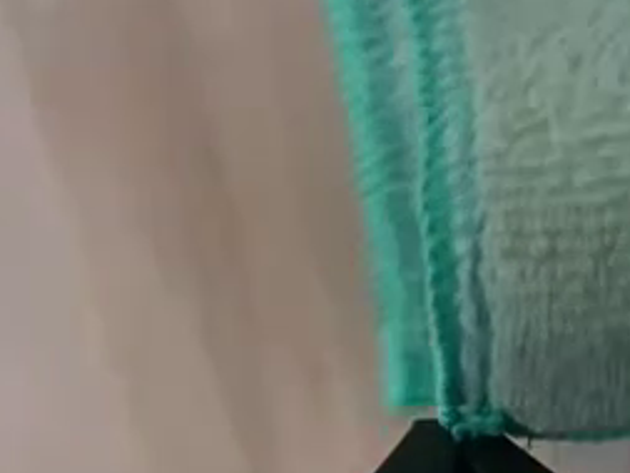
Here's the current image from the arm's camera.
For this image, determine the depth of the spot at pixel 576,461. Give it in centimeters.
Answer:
Roughly 11.5 cm.
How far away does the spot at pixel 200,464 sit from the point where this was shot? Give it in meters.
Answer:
Roughly 0.131 m.
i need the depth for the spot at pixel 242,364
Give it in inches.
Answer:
Roughly 4.8 in.
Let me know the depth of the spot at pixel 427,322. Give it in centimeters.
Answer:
Roughly 11.2 cm.
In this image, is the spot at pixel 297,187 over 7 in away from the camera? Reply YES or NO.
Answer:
NO.
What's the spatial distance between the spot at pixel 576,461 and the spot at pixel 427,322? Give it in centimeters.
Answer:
Roughly 3.2 cm.
